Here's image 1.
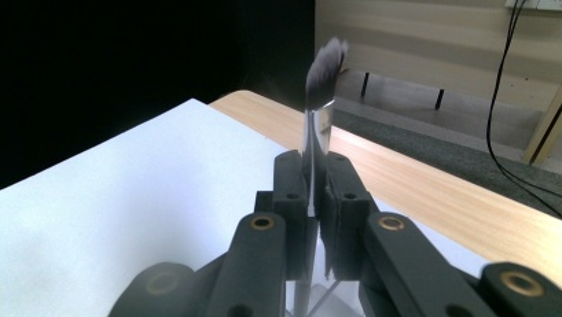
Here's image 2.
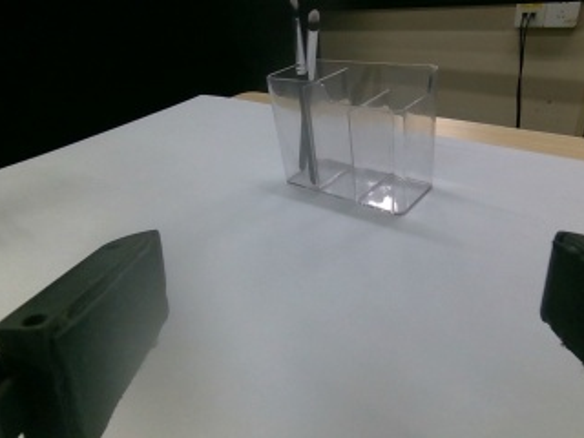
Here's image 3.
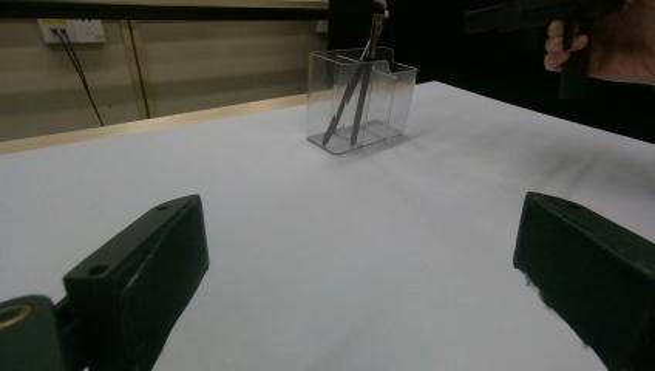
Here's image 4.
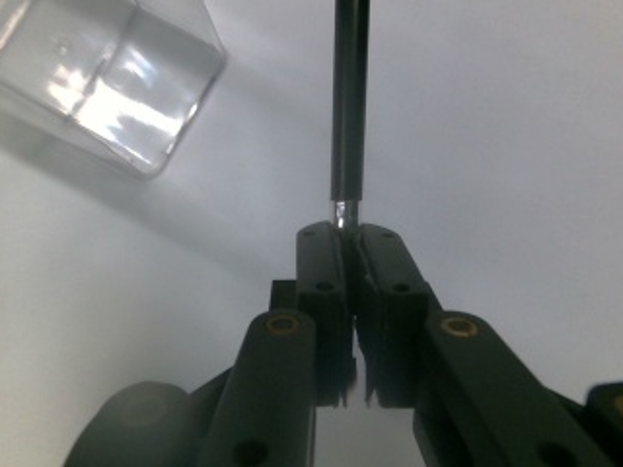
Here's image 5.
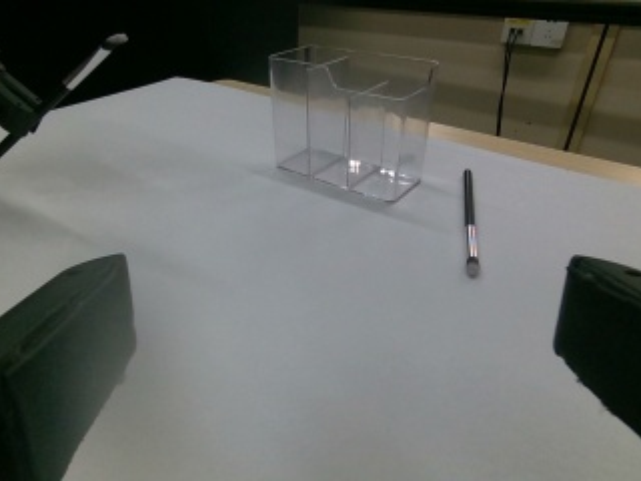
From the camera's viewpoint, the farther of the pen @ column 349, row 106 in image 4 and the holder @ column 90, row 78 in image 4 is the holder.
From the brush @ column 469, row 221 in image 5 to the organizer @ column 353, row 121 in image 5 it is 115 mm.
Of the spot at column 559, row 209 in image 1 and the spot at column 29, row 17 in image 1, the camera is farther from the spot at column 559, row 209 in image 1.
